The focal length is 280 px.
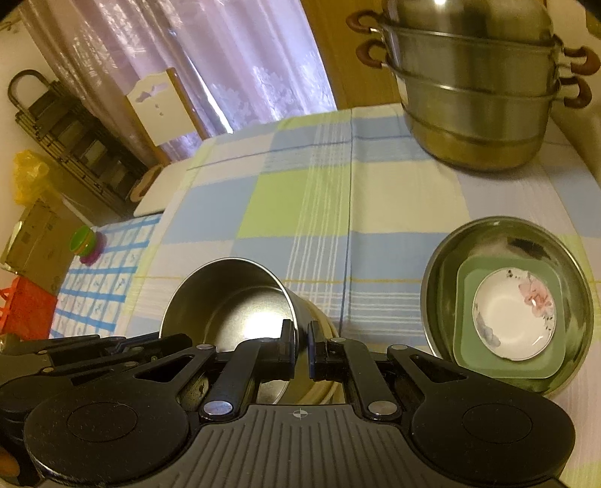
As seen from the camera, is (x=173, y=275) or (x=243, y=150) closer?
(x=173, y=275)

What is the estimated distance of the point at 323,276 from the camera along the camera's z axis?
35.2cm

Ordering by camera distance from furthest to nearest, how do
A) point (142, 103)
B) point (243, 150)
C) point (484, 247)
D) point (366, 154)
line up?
point (142, 103) > point (243, 150) > point (366, 154) > point (484, 247)

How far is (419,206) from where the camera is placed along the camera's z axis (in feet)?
1.18

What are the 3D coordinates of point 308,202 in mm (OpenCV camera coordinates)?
(15, -90, 432)

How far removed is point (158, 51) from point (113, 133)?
899 mm

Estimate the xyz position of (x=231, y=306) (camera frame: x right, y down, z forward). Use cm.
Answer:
(-5.1, 3.5, 20.4)

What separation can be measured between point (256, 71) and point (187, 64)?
39.9 centimetres

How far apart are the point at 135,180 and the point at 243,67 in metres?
1.33

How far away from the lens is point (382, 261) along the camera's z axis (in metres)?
0.34

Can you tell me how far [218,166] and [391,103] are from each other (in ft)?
1.34

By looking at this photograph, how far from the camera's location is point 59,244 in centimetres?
114.0

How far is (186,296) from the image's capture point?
18.4 cm

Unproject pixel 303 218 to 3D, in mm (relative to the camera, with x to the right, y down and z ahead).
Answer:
(6, -62, 417)

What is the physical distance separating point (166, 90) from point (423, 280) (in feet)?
4.62

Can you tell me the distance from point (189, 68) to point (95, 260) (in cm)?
112.2

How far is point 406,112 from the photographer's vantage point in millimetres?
379

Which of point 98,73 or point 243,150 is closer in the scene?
point 243,150

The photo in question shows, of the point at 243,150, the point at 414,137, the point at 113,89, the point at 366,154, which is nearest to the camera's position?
the point at 414,137

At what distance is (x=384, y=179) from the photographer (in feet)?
1.34

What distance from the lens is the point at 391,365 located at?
0.09m

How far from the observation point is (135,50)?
107.3 cm

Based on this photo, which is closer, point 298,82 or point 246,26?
point 246,26
